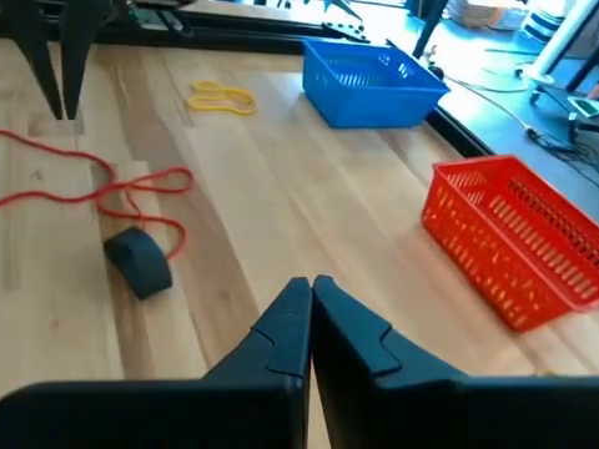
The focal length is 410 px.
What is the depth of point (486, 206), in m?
0.40
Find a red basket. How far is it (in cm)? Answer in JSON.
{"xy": [511, 207], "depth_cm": 38.8}
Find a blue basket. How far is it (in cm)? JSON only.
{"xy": [372, 89], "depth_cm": 42.1}
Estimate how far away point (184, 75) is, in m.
0.46
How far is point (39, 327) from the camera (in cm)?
22.5
